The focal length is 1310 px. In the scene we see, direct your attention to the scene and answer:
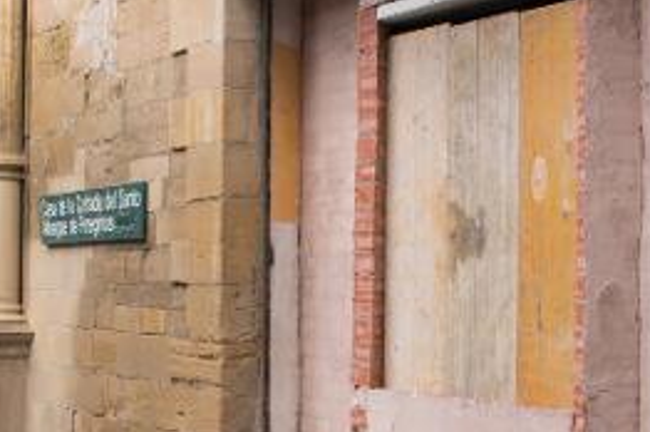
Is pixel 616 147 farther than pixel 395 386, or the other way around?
pixel 395 386

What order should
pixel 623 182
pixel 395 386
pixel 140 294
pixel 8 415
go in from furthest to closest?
pixel 8 415 > pixel 140 294 > pixel 395 386 > pixel 623 182

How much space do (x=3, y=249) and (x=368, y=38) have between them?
4.00 m

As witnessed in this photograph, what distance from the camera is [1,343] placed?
29.5 ft

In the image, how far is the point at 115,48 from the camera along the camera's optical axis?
8.01 m

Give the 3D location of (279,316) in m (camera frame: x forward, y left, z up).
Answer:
(6.80, 0.24, -0.52)

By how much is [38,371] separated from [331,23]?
3.59 meters

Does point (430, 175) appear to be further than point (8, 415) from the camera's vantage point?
No

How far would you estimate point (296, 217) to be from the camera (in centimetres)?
687

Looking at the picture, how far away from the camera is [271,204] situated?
6805 mm

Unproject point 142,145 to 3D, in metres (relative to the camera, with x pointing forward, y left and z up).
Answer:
(7.66, 1.07, 0.41)

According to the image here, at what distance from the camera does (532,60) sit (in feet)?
17.8

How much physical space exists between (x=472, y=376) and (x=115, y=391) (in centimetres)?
294

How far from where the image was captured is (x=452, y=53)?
229 inches

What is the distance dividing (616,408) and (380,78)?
80.3 inches

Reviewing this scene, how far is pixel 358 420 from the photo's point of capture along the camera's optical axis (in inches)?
245

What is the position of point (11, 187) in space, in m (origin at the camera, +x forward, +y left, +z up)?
(9.28, 2.23, 0.20)

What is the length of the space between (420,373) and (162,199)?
7.14 feet

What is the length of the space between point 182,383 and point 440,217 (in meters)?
1.97

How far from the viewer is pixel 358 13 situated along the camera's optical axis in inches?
255

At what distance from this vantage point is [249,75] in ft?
22.5

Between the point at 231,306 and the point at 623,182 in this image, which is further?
the point at 231,306

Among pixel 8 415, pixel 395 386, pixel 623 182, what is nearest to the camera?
pixel 623 182
